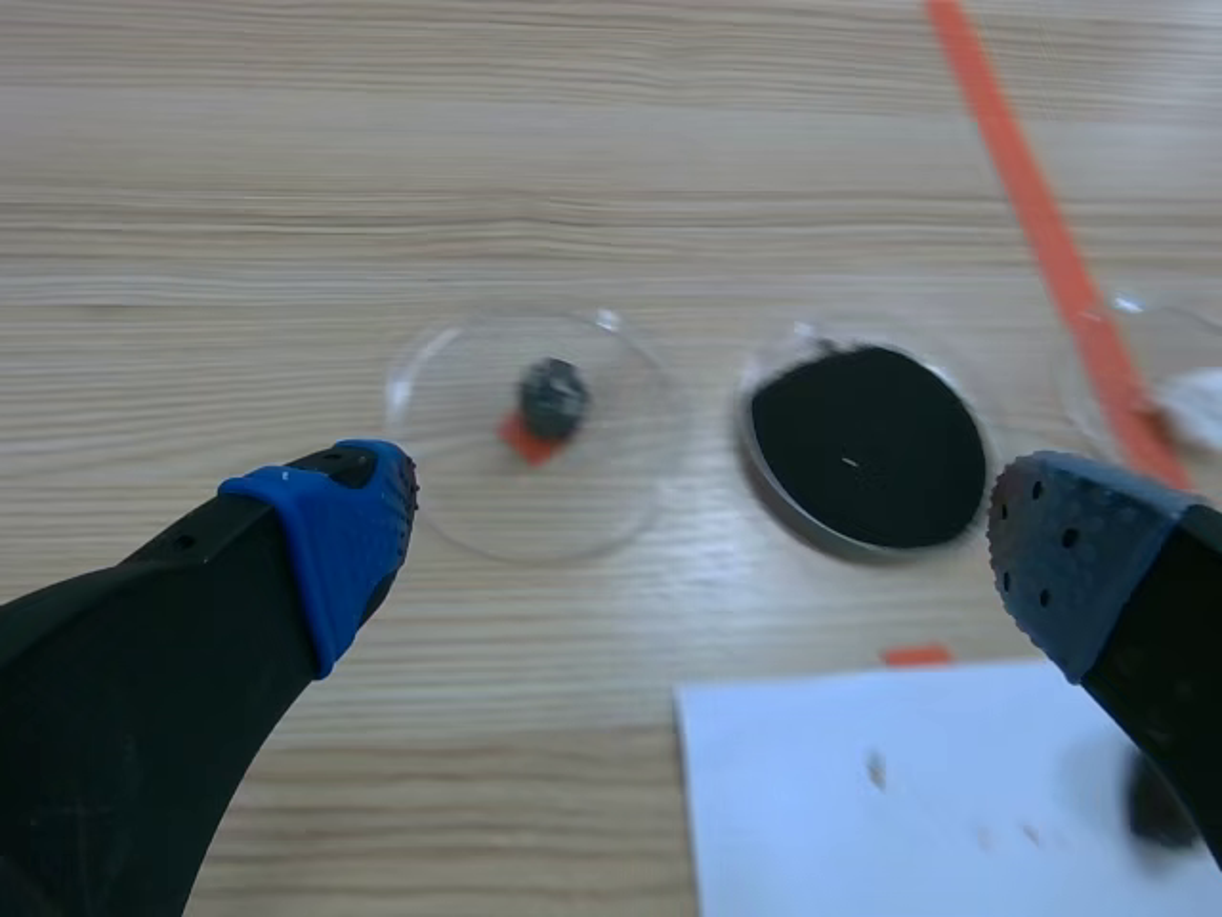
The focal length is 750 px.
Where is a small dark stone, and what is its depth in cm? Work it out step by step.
Location: (554, 396)
Endpoints: (554, 360), (554, 440)
Span in pixels = 440 − 360 = 80 px
Real span ≈ 2.5 cm
Depth = focal length × real span / span in pixels = 750 × 2.5 / 80 = 23.4 cm
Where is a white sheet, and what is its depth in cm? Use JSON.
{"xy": [995, 816], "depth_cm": 19.6}
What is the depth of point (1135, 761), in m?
0.207
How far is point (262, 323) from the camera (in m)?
0.243
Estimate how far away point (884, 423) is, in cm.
24.7
